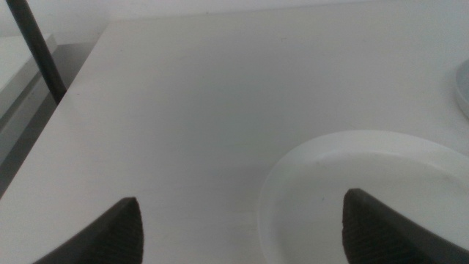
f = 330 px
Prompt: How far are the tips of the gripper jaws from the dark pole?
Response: about 14.3 inches

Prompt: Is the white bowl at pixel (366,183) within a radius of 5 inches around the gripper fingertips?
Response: no

